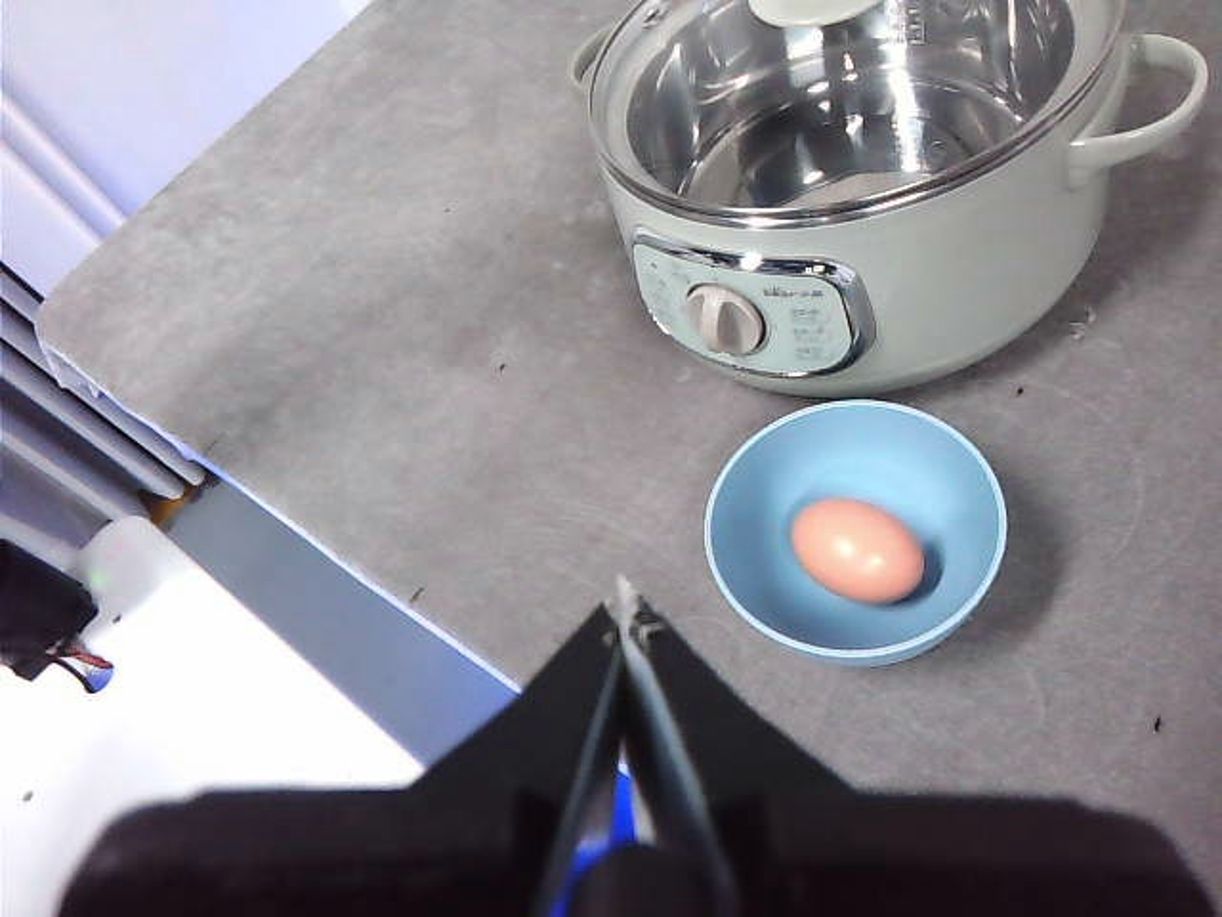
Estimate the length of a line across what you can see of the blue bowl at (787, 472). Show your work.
Physical size ≈ 11.5 cm
Edges: (796, 647), (915, 409)
Apparent size = √((915 − 796)² + (647 − 409)²) = 266 px
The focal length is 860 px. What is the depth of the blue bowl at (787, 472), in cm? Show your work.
Depth = focal length × physical size ÷ apparent size = 860 × 11.5 ÷ 266 = 37.2 cm
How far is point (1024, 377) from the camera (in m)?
0.43
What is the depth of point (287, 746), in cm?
47.0
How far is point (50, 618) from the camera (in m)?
0.54
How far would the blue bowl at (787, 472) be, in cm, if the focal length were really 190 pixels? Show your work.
Depth = focal length × physical size ÷ apparent size = 190 × 11.5 ÷ 266 = 8.2 cm
